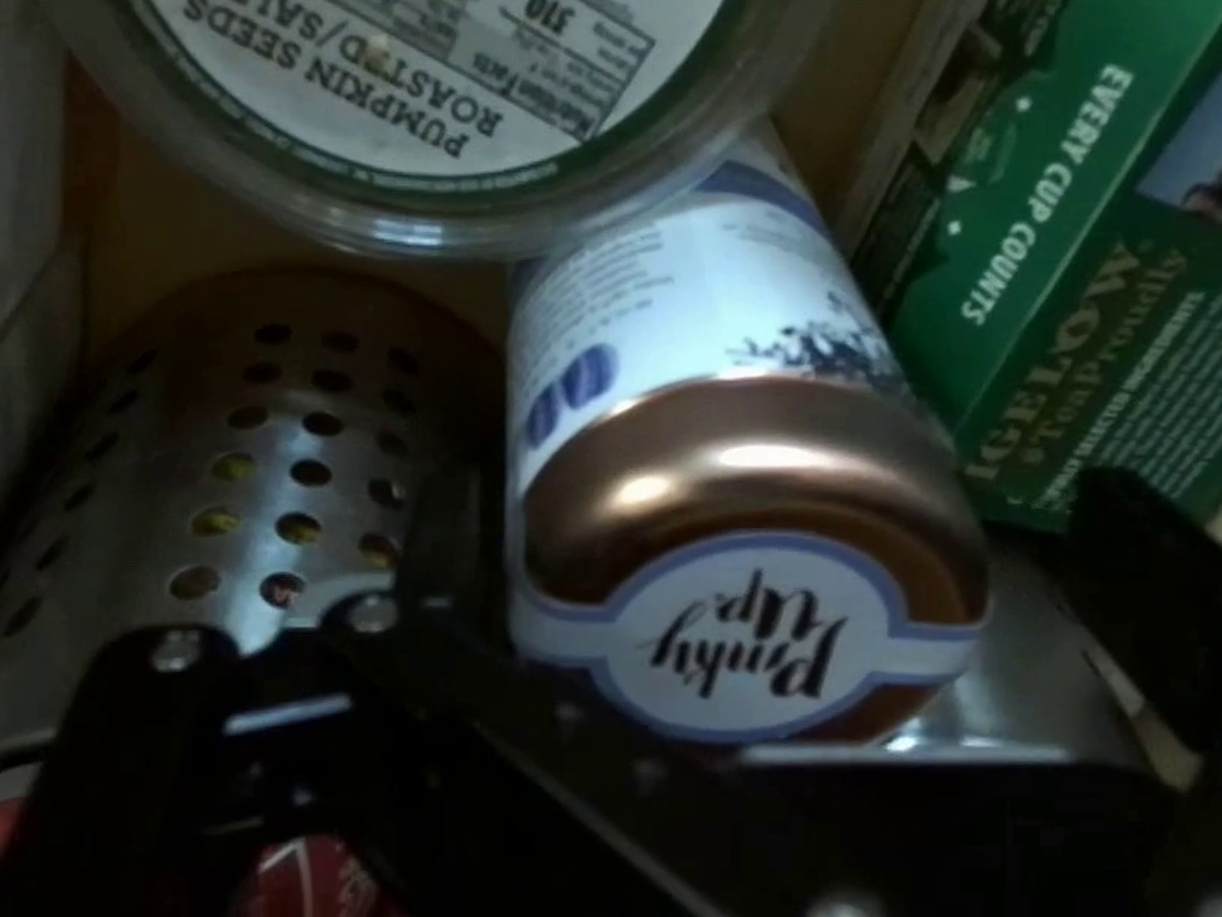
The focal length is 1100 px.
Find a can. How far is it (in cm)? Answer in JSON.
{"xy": [748, 545], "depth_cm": 13.6}
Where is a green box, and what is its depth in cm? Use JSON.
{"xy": [1206, 156], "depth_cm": 16.2}
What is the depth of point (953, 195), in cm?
18.4
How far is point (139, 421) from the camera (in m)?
0.223
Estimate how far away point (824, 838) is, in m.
0.076
